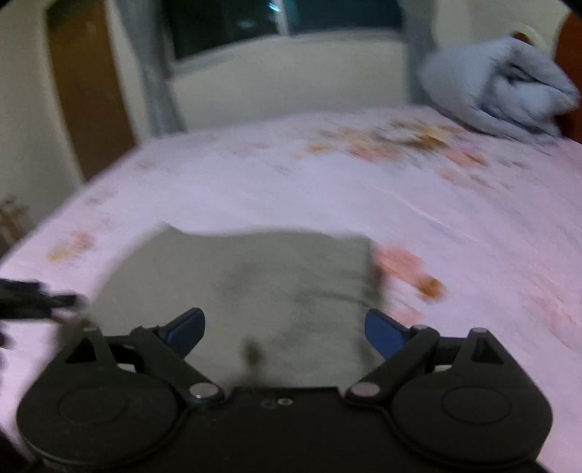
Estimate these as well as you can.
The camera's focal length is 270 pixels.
Judging by depth only, is the surface at (402, 52) nearer to the viewer than the surface at (86, 96)?
yes

what depth is the surface at (193, 149) at
No need to be exact. Say it as you would aloud.
ninety-six centimetres

the depth at the surface at (266, 26)? No need to be exact. Say it as you would aloud.
one hundred forty centimetres

